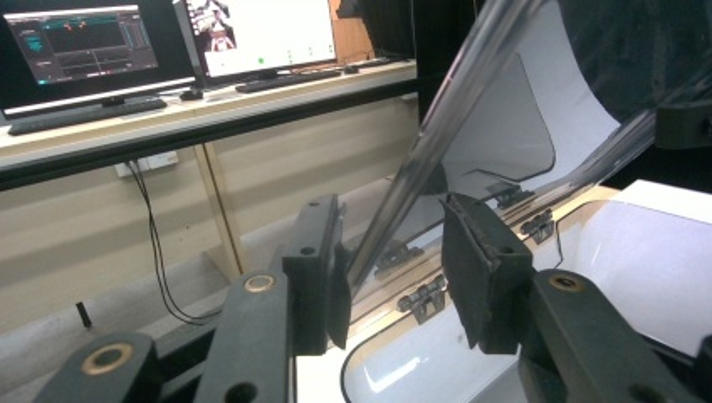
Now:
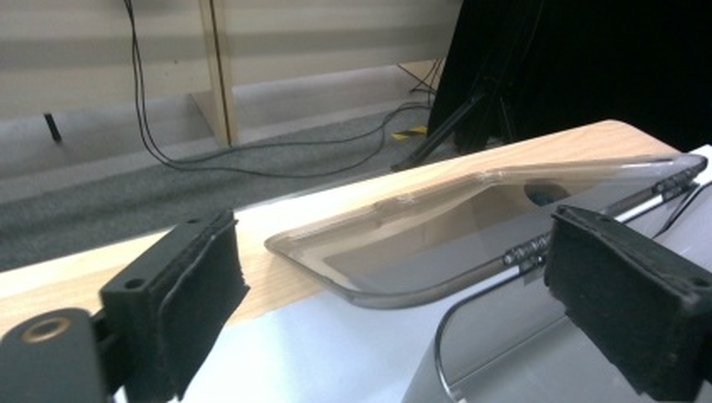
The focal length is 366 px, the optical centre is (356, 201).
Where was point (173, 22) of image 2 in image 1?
[182, 196]
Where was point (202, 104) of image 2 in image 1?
[216, 259]
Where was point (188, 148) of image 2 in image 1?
[209, 302]
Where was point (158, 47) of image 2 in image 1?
[172, 220]
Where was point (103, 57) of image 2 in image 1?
[125, 240]
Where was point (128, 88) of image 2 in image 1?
[148, 260]
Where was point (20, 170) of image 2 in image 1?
[54, 364]
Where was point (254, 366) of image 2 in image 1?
out of view
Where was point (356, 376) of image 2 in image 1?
out of view
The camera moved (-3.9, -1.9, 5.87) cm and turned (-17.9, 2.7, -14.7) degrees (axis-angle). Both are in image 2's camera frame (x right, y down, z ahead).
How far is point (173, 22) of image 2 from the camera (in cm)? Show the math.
In image 1: (182, 196)
Lens distortion: small
With the camera's turn undone = (182, 196) rotated by (17.9, -2.7, 14.7) degrees = (169, 24)
Parallax in x = 169 - 173 = -4 px, too small to triangulate
Depth ~ 102.9 cm
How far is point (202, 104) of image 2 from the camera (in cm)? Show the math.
In image 1: (216, 259)
Lens distortion: small
With the camera's turn undone = (216, 259) rotated by (17.9, -2.7, 14.7) degrees = (198, 104)
Parallax in x = 198 - 202 = -4 px, too small to triangulate
Depth ~ 145.5 cm
